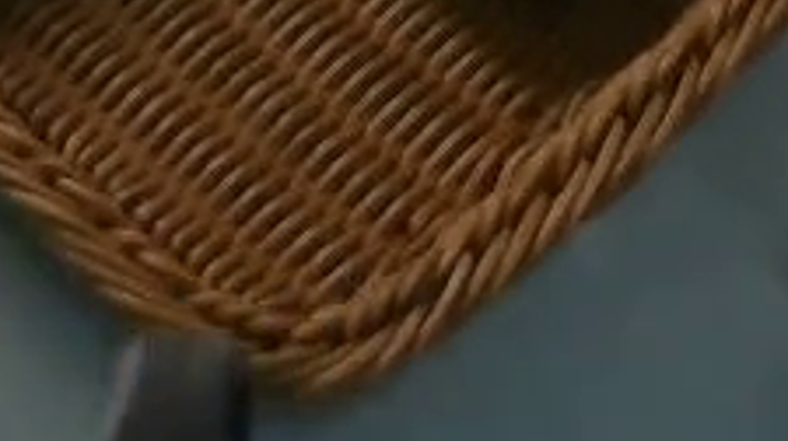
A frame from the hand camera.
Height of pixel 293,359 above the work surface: 2.7in
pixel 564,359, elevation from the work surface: 0.0in
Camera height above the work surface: 17.2in
